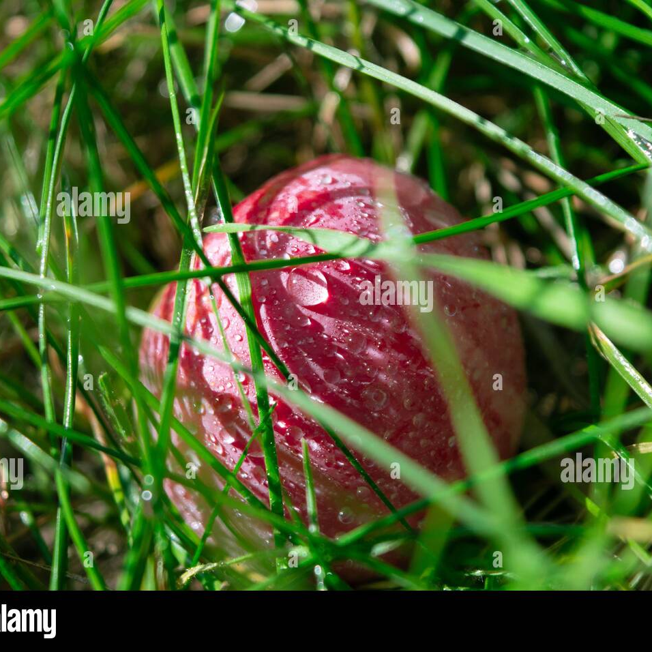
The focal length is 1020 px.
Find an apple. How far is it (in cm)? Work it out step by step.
Position in the image: (337, 350)
Opposite edges: (215, 541), (438, 198)
Span in pixels = sqrt((438 - 215)**2 + (541 - 198)**2) = 409 px
Actual span ~ 7.0 cm
Distance = focal length * actual span / span in pixels = 1020 * 7.0 / 409 = 17.5 cm
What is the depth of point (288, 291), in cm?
17.2
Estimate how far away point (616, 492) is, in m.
0.183
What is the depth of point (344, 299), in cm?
17.2
